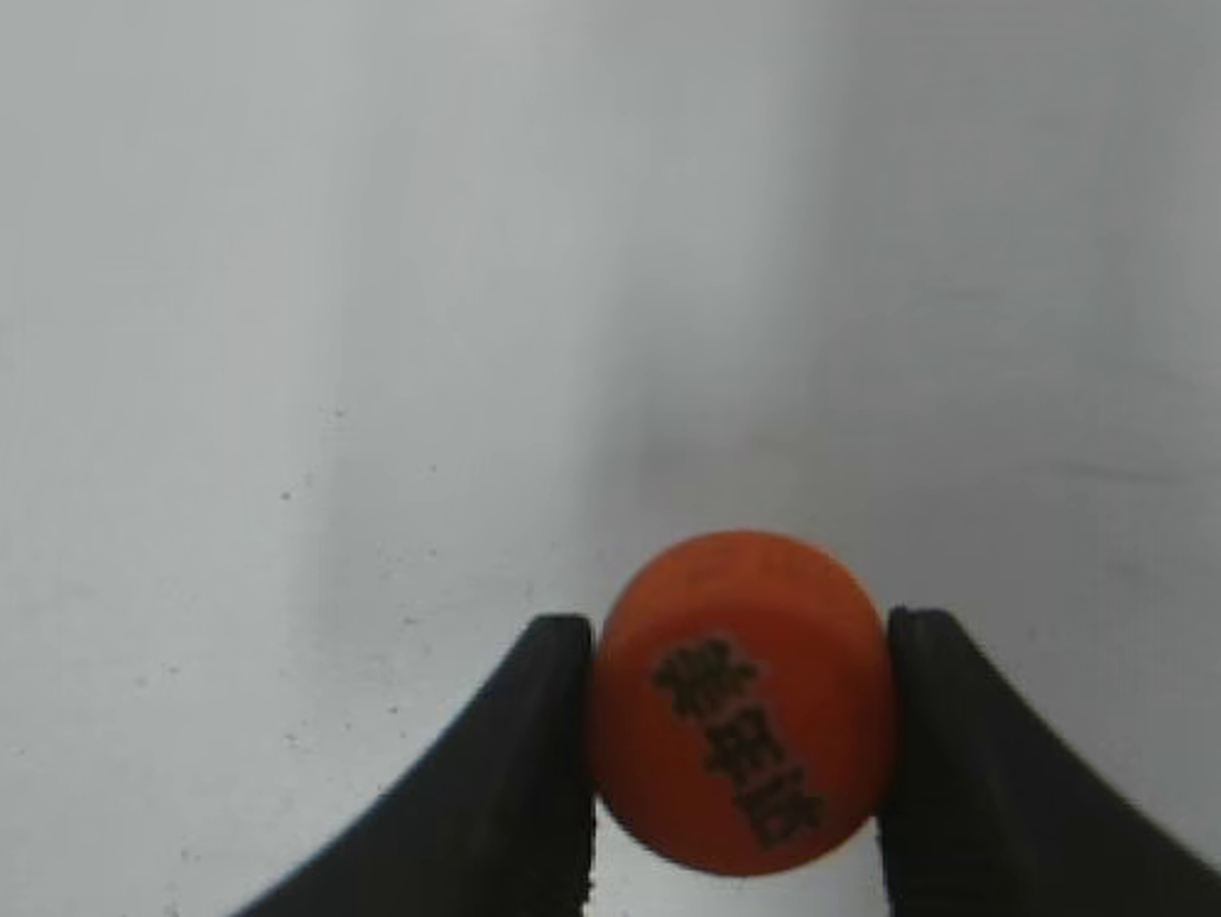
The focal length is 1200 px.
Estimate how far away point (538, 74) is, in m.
0.149
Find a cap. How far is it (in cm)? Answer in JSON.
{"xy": [744, 700], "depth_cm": 10.9}
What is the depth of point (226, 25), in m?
0.150
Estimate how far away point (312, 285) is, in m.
0.151
